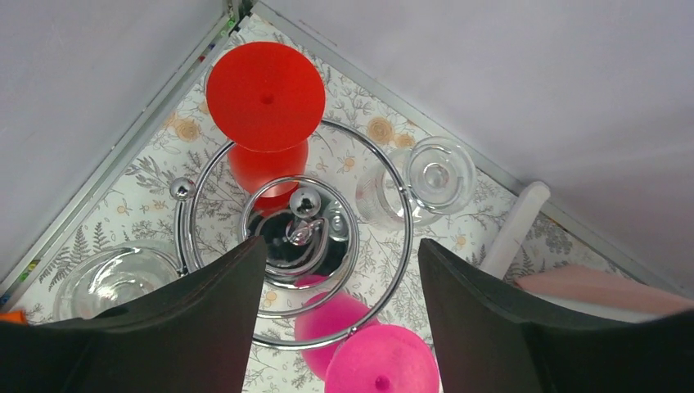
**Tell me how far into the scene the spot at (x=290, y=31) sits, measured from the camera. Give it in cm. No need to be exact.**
The spot at (x=290, y=31) is at a depth of 49 cm.

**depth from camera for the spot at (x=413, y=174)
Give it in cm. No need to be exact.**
Relative to the camera, the spot at (x=413, y=174) sits at a depth of 25 cm.

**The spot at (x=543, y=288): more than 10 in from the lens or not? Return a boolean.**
true

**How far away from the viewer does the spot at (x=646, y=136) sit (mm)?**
The camera is separated from the spot at (x=646, y=136) by 350 mm.

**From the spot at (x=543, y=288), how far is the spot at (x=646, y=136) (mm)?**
distance from the spot at (x=543, y=288) to the spot at (x=646, y=136) is roughly 191 mm

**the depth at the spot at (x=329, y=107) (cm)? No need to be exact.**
Seen from the camera, the spot at (x=329, y=107) lies at a depth of 49 cm.

